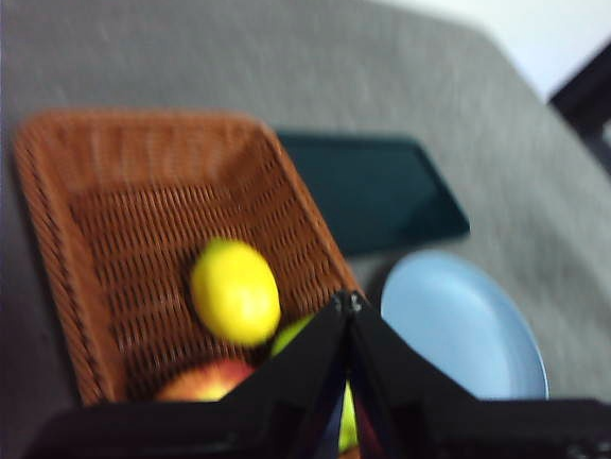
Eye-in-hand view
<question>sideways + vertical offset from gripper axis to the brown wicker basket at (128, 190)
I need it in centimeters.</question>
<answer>Go 17.0 cm to the left and 4.6 cm down.</answer>
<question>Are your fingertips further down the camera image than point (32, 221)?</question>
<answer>Yes.</answer>
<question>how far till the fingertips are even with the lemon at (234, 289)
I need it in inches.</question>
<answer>6.3 in ahead.</answer>
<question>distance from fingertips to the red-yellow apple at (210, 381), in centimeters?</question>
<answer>15.8 cm, roughly.</answer>
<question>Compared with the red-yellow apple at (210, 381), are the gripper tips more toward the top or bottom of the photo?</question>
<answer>The gripper tips are nearer the top of the photo than the red-yellow apple at (210, 381).</answer>
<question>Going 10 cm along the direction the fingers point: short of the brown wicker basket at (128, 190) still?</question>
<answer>yes</answer>
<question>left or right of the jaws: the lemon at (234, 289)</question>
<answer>Left, no doubt.</answer>
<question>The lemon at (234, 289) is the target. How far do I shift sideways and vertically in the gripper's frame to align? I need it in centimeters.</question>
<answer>To center the lemon at (234, 289) on the tool axis, the gripper moves 7.3 cm to the left and 8.6 cm down.</answer>
